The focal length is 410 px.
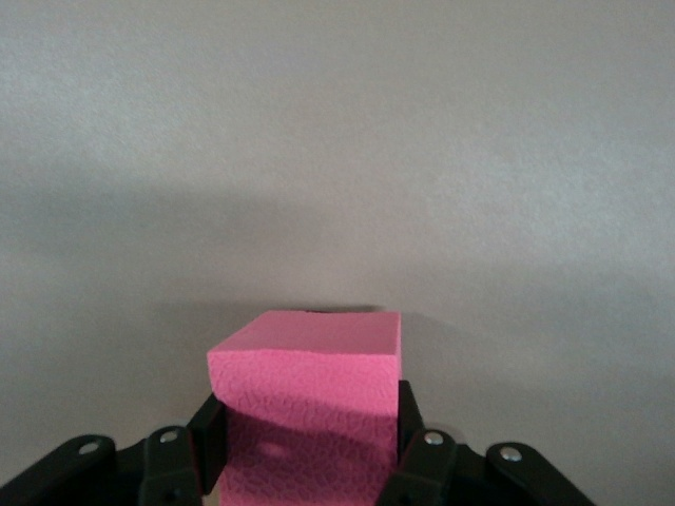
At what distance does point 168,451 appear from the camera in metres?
0.106

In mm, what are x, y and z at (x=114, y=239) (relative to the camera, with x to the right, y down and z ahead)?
(-104, -8, 187)

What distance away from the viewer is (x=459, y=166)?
182mm

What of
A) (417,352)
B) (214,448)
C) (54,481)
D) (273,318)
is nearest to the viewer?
(54,481)

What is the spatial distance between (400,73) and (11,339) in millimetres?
220

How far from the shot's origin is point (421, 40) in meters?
0.176

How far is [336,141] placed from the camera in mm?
181

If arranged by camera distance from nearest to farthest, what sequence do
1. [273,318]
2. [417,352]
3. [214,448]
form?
[214,448], [273,318], [417,352]

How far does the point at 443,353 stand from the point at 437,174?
3.29 inches

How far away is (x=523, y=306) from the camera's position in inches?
7.48

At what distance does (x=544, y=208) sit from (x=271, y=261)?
0.127m

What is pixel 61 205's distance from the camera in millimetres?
185

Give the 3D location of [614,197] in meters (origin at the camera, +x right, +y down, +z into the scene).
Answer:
(0.124, -0.027, 0.183)

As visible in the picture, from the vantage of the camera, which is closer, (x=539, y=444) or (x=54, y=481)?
(x=54, y=481)

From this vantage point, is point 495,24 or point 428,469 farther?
point 495,24

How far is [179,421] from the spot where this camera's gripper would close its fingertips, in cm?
7.8

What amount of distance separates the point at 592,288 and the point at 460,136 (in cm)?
9.4

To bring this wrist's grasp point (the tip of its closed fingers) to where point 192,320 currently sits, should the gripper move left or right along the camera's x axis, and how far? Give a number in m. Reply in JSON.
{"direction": "left", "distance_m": 0.059}

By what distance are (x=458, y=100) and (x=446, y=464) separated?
145 millimetres

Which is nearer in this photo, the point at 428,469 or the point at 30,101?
the point at 428,469

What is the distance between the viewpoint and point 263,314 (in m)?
0.181

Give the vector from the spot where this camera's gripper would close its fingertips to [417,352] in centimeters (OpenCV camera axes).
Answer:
(4.6, -1.7, 2.9)

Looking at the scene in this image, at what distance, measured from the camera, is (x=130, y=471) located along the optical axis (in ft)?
0.345

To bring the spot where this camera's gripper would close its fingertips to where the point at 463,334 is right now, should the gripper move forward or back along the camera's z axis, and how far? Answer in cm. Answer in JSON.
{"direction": "forward", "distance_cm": 2.8}

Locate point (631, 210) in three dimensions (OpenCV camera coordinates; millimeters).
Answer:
(132, -21, 184)

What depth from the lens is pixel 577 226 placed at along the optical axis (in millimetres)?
185

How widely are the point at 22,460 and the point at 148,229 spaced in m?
0.134
